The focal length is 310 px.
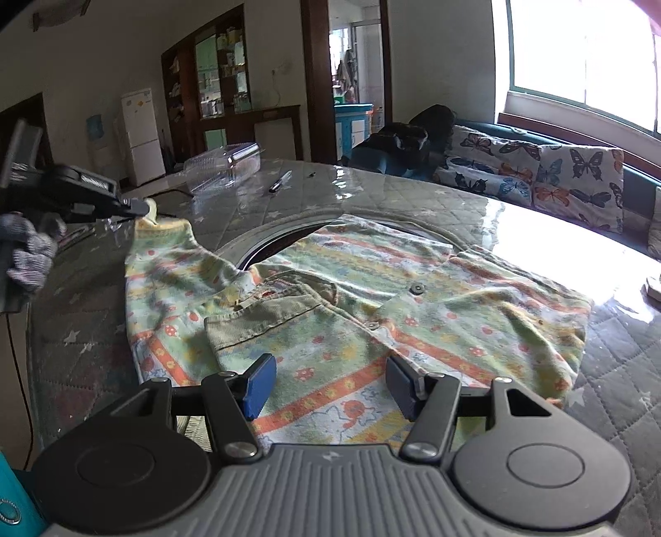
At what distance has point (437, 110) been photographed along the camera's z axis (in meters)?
1.65

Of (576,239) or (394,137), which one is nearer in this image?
(576,239)

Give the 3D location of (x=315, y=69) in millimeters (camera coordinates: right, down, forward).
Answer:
(-136, -1927, 2238)

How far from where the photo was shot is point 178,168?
12.778 feet

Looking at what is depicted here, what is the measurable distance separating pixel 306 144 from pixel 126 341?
2835mm

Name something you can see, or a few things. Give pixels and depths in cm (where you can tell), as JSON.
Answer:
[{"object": "butterfly-print sofa", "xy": [537, 174], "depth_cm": 137.5}, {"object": "clear plastic box", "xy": [225, 165]}, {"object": "round dark ring", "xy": [265, 248]}, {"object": "quilted grey table", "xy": [612, 397]}, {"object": "pen", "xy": [280, 182], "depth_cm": 58.2}]

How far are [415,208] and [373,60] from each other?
425.6cm

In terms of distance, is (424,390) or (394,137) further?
(394,137)

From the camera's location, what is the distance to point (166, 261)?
0.35m

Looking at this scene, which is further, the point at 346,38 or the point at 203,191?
the point at 346,38

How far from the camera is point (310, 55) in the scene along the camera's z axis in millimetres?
2146

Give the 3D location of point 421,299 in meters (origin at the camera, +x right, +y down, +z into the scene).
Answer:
(0.083, 0.012, 0.274)

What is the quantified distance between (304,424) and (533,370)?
16.9cm

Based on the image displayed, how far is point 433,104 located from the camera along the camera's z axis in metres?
1.80

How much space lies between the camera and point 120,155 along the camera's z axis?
3458 mm

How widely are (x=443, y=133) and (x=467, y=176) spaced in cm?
35.6

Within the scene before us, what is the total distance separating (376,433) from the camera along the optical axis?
0.16m

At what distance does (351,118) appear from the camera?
3188mm
